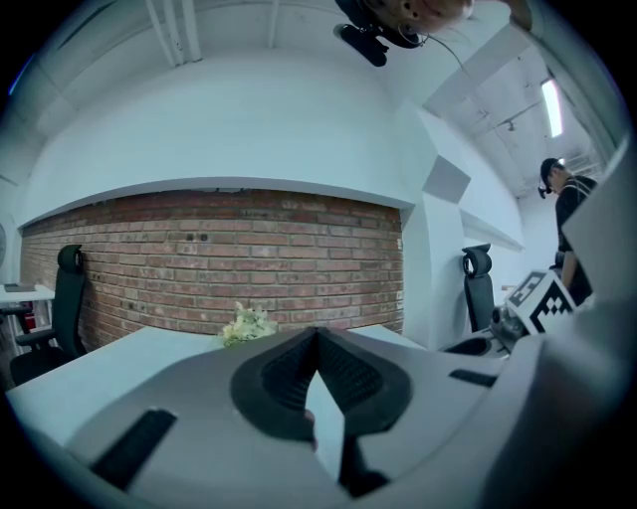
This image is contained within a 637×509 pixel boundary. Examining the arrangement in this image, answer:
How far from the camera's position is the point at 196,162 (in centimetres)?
47.2

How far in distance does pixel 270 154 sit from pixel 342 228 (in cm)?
48.3

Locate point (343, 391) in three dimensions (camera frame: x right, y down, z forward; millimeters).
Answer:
(14, 72, 61)

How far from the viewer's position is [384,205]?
77.5 cm

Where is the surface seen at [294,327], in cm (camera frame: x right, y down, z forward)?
(-10.7, 33.8, 63.9)

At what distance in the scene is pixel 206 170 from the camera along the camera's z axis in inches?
18.97

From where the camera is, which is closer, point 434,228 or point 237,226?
point 237,226

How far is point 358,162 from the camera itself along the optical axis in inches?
26.04

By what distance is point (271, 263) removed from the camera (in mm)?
646

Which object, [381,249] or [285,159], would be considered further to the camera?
[381,249]

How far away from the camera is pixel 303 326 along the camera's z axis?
649mm

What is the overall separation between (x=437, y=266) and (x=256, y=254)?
89.2 cm

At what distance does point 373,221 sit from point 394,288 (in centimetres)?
40.7

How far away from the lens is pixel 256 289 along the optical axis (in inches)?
24.31

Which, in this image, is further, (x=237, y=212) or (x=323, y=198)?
(x=323, y=198)

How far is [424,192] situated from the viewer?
69.1 cm

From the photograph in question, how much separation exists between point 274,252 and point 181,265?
441mm
